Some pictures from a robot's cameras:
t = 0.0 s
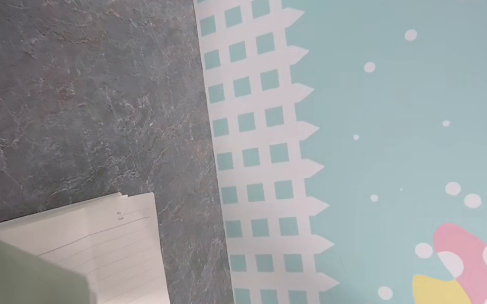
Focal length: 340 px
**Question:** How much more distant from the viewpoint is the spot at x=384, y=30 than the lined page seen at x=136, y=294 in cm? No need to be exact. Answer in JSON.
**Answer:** {"estimate_cm": 29}

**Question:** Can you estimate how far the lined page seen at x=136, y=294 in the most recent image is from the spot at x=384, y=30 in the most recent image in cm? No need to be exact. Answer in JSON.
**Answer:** {"estimate_cm": 51}

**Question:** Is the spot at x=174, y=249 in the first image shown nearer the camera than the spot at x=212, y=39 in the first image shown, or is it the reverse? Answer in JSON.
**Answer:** {"estimate": "spot at x=174, y=249 in the first image shown"}

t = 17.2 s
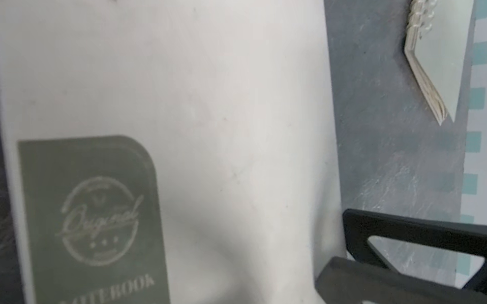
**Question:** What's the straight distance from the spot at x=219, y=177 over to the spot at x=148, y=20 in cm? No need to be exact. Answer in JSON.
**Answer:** {"estimate_cm": 5}

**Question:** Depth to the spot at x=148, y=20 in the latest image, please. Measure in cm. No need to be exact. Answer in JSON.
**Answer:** {"estimate_cm": 9}

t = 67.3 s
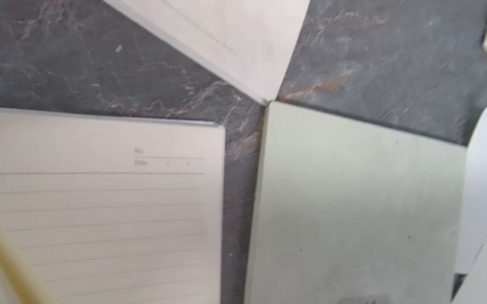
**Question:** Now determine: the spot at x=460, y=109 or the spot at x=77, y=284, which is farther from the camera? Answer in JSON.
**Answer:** {"estimate": "spot at x=460, y=109"}

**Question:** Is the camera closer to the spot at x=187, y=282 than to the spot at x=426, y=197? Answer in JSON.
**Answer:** {"estimate": true}

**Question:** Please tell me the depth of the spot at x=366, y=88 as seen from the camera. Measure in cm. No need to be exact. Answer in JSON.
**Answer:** {"estimate_cm": 28}

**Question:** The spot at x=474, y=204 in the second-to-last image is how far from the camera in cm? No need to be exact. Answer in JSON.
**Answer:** {"estimate_cm": 60}

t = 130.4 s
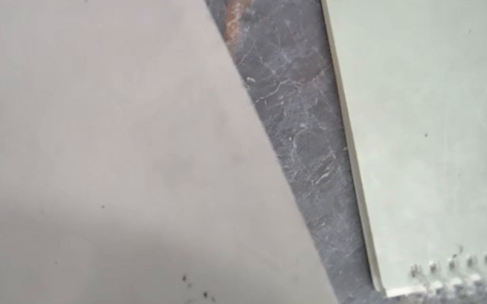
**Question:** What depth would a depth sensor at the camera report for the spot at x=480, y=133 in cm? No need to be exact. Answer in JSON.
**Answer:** {"estimate_cm": 19}

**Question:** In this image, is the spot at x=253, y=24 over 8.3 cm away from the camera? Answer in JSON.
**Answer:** {"estimate": true}

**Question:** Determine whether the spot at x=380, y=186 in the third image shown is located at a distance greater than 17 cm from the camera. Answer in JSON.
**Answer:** {"estimate": true}

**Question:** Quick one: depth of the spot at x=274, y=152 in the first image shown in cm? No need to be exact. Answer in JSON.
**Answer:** {"estimate_cm": 62}

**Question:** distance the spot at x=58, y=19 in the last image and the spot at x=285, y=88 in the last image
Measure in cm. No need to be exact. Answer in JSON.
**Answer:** {"estimate_cm": 10}

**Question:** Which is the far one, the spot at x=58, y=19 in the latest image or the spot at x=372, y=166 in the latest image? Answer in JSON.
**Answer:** {"estimate": "spot at x=372, y=166 in the latest image"}

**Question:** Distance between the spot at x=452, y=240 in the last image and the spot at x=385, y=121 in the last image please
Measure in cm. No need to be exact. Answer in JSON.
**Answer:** {"estimate_cm": 6}

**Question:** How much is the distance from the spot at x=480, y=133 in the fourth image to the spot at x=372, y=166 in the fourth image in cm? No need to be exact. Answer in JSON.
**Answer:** {"estimate_cm": 6}

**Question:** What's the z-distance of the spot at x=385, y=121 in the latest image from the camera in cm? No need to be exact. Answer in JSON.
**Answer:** {"estimate_cm": 18}

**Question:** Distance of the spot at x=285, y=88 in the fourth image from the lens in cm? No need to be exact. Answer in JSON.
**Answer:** {"estimate_cm": 17}

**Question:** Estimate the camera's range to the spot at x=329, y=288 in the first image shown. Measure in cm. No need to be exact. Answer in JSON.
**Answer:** {"estimate_cm": 60}

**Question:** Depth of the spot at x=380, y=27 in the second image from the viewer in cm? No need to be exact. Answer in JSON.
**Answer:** {"estimate_cm": 26}

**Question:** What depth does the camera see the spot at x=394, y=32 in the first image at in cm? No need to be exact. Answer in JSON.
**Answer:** {"estimate_cm": 58}

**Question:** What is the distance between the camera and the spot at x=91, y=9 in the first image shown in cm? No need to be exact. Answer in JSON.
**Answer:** {"estimate_cm": 29}

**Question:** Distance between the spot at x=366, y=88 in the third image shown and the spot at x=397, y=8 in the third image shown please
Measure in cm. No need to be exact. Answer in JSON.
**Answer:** {"estimate_cm": 7}

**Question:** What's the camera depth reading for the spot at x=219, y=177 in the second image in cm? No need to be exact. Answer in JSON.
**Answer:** {"estimate_cm": 11}

